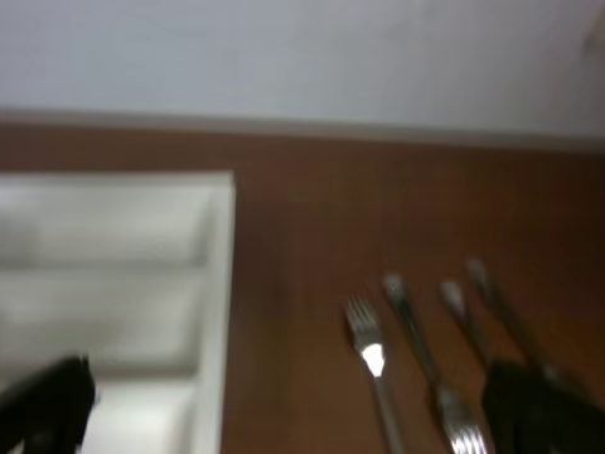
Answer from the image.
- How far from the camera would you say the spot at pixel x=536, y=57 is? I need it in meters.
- Roughly 0.530 meters
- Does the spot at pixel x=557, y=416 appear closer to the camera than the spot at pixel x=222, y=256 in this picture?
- Yes
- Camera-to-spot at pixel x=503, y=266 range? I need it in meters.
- Roughly 0.461 meters
